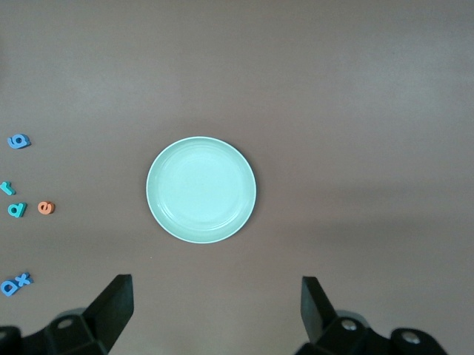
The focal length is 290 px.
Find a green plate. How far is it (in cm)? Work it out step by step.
Location: (201, 188)
Edge pixels: (147, 190), (255, 190)
Size in pixels = 255 − 147 = 108 px
Real size ≈ 19.7 cm
Depth = focal length × real size ÷ size in pixels = 290 × 19.7 ÷ 108 = 52.9 cm
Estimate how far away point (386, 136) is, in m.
0.518
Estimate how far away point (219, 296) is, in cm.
57.9
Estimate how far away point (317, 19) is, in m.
0.486
